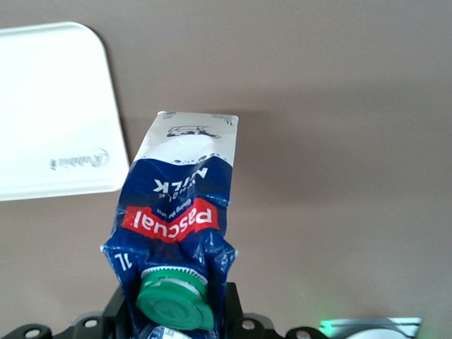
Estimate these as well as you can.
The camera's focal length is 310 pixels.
depth reading for the tray = 40.6cm
pixel of the green cap = (175, 298)
